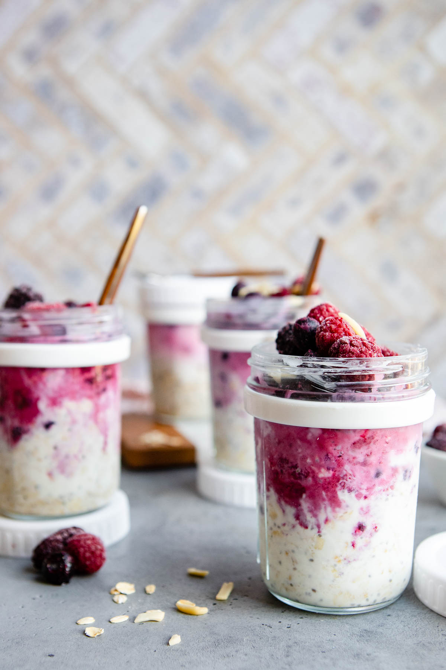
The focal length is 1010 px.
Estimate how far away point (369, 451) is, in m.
0.47
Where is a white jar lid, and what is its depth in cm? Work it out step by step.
Location: (339, 411)
Endpoints: (245, 408), (431, 414)
Apparent size = sqrt((431 - 245)^2 + (414 - 408)^2) = 186 px
True size ≈ 8.6 cm
Depth = focal length * true size / apparent size = 1010 * 8.6 / 186 = 46.7 cm
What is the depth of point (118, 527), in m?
0.58
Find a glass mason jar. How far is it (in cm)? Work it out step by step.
Location: (338, 475)
Endpoints: (333, 612), (339, 358)
Apparent size = sqrt((339 - 333)^2 + (612 - 358)^2) = 254 px
True size ≈ 11.9 cm
Depth = focal length * true size / apparent size = 1010 * 11.9 / 254 = 47.3 cm
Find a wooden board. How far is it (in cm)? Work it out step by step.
Location: (154, 443)
Endpoints: (122, 433), (194, 458)
Apparent size = sqrt((194 - 122)^2 + (458 - 433)^2) = 76 px
True size ≈ 5.5 cm
Depth = focal length * true size / apparent size = 1010 * 5.5 / 76 = 73.1 cm
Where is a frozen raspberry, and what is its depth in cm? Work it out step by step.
Location: (354, 348)
Endpoints: (330, 347), (380, 350)
Apparent size = sqrt((380 - 330)^2 + (350 - 347)^2) = 50 px
True size ≈ 2.3 cm
Depth = focal length * true size / apparent size = 1010 * 2.3 / 50 = 46.5 cm
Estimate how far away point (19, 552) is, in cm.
55.4
